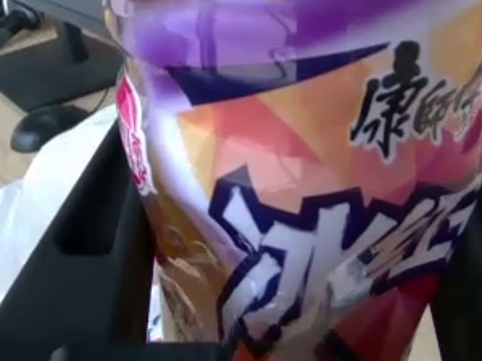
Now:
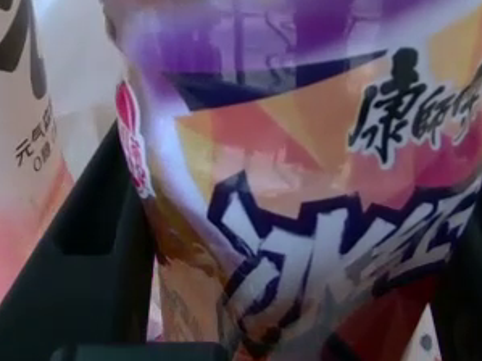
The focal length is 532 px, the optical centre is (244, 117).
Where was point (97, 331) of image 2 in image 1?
on the gripper
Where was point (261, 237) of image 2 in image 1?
moved
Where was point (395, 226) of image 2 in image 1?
on the gripper
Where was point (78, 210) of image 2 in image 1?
on the gripper
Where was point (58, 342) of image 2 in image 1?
on the gripper
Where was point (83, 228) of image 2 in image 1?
on the gripper
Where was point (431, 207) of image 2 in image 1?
on the gripper
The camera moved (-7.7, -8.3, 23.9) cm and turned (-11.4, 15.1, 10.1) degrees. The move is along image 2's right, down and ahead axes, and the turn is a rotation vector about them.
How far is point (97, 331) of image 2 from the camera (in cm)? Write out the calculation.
Match in image 1: it moves with the camera, so can't triangulate
Depth ≈ 6.9 cm
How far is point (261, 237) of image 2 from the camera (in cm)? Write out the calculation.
Match in image 1: it moved, so can't triangulate
Depth ≈ 7.3 cm
